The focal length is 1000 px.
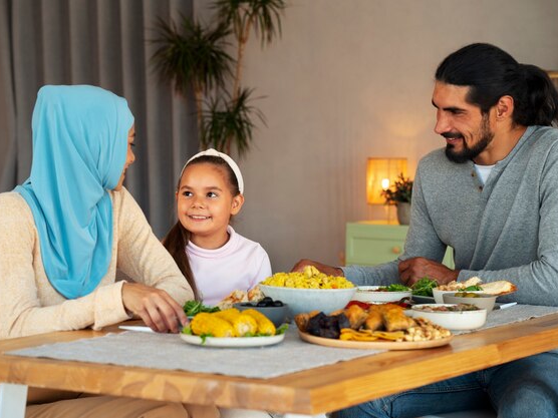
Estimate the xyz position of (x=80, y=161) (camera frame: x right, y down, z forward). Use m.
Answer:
(-0.44, -0.11, 2.26)

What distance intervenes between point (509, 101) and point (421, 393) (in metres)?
1.00

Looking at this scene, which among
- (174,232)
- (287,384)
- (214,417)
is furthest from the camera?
(174,232)

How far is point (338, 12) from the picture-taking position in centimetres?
596

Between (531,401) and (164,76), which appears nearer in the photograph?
(531,401)

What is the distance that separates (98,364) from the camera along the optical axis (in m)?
1.60

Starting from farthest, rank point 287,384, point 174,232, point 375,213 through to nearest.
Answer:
point 375,213 > point 174,232 > point 287,384

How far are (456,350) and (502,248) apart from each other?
1.13 m

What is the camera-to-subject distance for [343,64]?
597 cm

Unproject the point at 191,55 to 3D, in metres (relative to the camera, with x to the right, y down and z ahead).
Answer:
(-0.53, -0.93, 6.09)

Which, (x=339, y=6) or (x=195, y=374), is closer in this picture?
(x=195, y=374)

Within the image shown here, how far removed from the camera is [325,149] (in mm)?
6096

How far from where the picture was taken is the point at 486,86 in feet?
9.68

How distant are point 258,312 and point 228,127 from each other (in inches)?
169

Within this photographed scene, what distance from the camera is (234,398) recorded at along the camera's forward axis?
1413 mm

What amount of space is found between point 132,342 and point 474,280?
86 cm

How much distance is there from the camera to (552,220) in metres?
2.62

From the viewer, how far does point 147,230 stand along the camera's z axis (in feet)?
8.06

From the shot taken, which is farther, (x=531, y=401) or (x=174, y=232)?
(x=174, y=232)

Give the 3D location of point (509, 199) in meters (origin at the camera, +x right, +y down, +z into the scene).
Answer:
(0.65, -0.03, 2.82)

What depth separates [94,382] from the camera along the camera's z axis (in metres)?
1.56

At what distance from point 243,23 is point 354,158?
1089mm

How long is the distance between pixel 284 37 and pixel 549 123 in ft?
11.2
